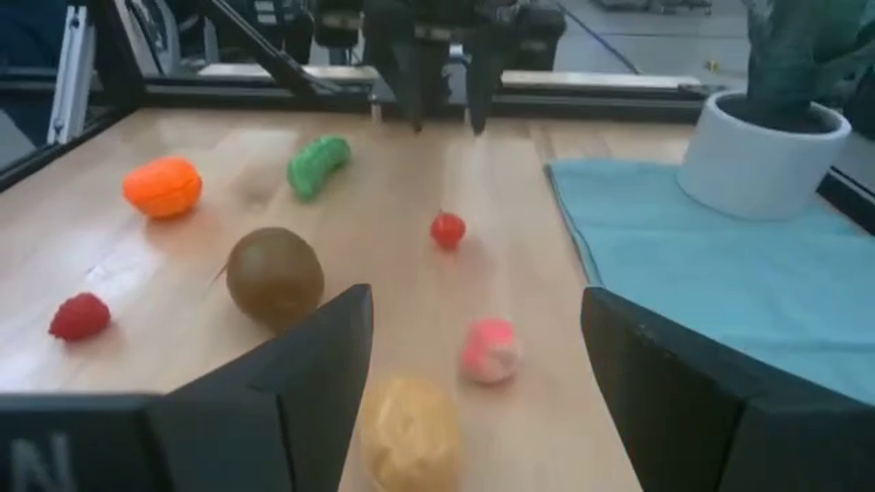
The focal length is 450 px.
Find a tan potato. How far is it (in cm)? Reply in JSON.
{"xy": [409, 427], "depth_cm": 17.6}
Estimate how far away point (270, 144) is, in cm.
46.0
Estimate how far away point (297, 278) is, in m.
0.242
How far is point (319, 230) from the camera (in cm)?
33.8
